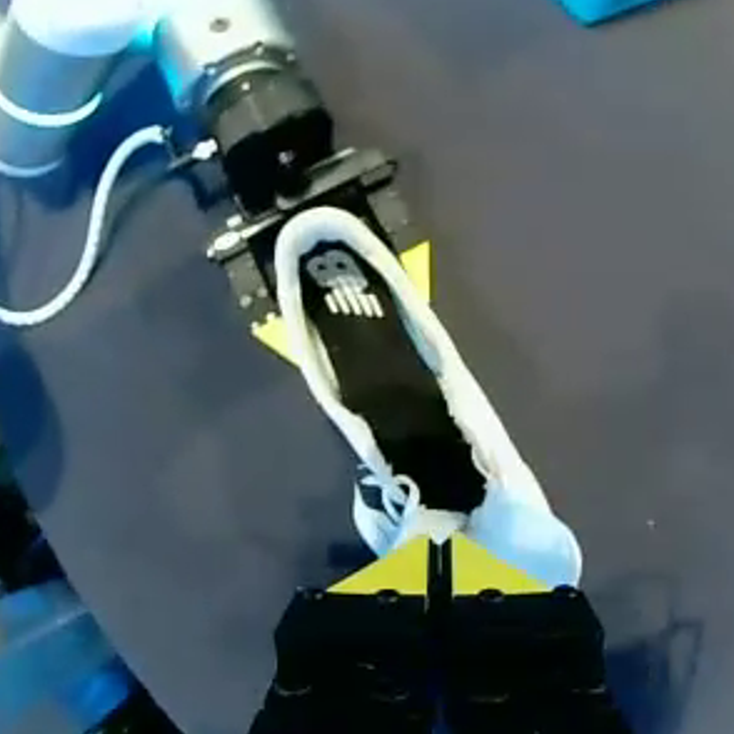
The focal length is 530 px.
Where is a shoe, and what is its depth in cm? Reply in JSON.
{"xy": [443, 473], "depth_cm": 29.2}
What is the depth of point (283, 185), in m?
0.300
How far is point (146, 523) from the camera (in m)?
0.325
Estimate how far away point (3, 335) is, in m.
0.338
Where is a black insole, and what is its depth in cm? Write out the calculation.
Position in the image: (388, 385)
Endpoints: (344, 405), (424, 364)
Size in the image = √((424 − 344)² + (405 − 364)²) = 90 px
Real size ≈ 5.4 cm
Depth = focal length × real size / size in the image = 530 × 5.4 / 90 = 31.8 cm
